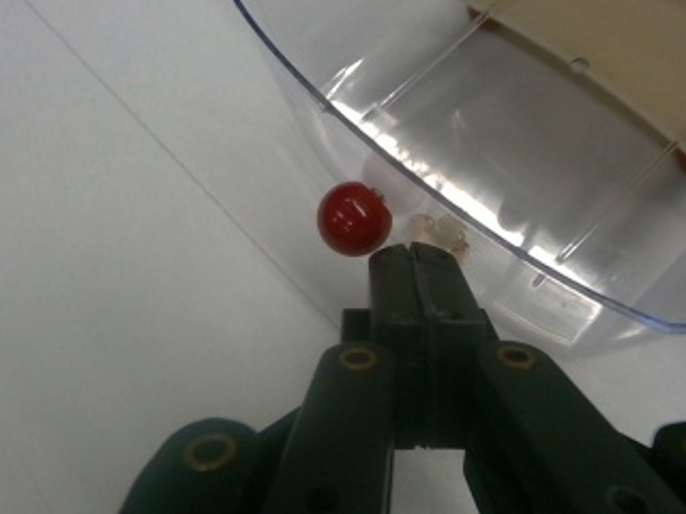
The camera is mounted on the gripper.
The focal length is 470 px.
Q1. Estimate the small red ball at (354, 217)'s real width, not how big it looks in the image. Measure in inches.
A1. 0.8 in.

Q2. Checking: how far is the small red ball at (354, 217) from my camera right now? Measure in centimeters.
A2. 11.4 cm.

